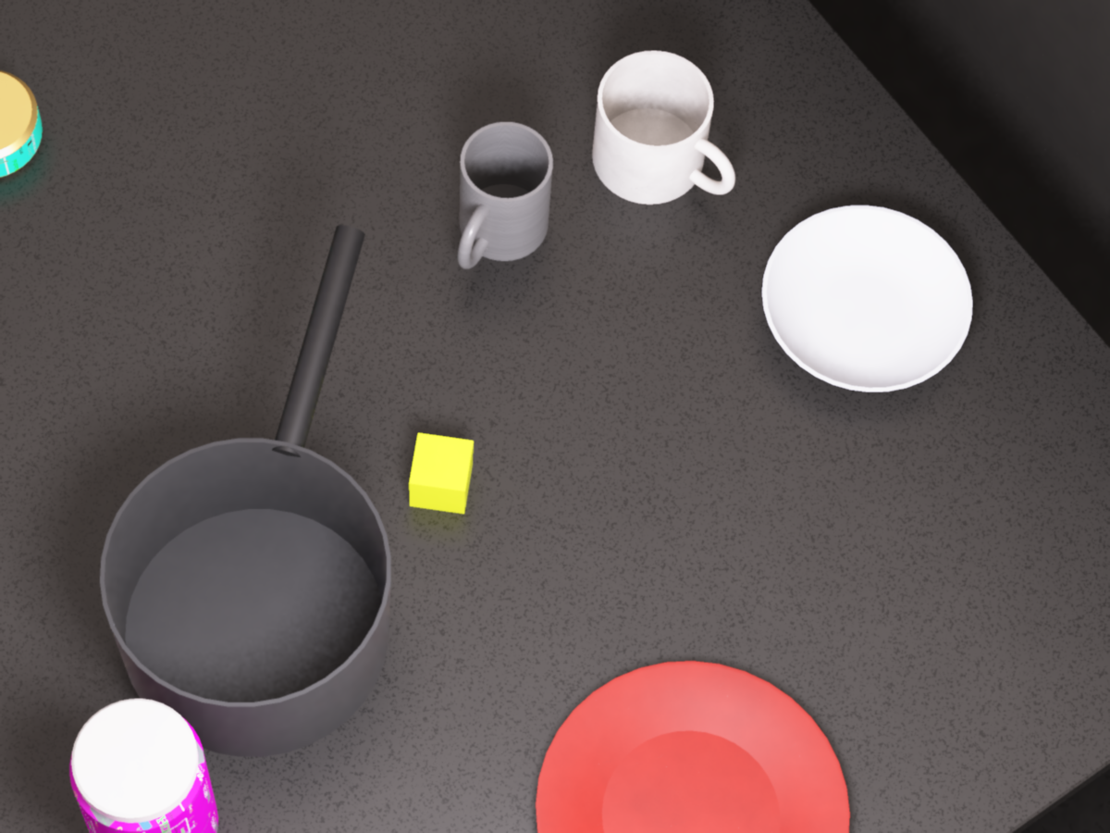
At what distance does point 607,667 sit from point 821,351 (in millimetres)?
308

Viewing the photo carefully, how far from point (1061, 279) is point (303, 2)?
0.73 metres

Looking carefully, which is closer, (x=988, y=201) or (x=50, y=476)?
(x=50, y=476)

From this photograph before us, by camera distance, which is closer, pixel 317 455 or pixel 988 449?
pixel 317 455

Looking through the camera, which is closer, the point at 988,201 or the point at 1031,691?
the point at 1031,691

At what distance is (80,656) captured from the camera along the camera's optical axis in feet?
6.42

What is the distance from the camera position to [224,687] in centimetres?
194.7

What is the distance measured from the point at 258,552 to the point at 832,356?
1.521ft

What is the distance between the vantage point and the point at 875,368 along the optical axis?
2.08m

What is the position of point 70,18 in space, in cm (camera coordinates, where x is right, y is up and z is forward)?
(-39.1, 32.2, 219.1)

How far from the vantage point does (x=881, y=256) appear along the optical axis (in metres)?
2.12

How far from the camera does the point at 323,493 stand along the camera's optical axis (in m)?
1.95

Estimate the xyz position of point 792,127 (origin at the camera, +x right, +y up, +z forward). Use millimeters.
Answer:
(190, 232, 2174)

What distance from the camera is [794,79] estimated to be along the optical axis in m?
2.19

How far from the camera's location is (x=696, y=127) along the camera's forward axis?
7.054 ft

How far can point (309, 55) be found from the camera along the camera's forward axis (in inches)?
86.03

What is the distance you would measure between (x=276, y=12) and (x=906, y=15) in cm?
58.3
